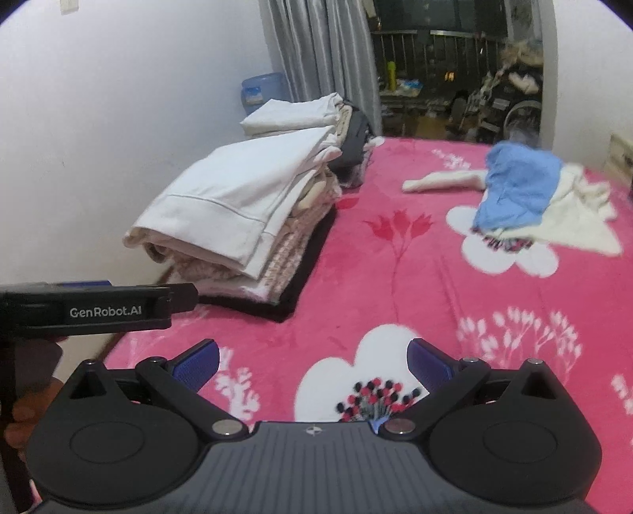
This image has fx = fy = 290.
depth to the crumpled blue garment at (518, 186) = 47.8 cm
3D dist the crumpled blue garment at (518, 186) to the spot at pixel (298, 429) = 62.1 cm
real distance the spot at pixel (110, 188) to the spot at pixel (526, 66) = 233.5 cm
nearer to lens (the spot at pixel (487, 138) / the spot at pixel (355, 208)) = the spot at pixel (355, 208)
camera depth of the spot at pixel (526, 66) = 116.7 cm
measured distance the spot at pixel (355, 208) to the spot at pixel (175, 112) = 106.8 cm
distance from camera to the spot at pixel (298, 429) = 5.7 cm
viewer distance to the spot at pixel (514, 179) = 48.3 cm
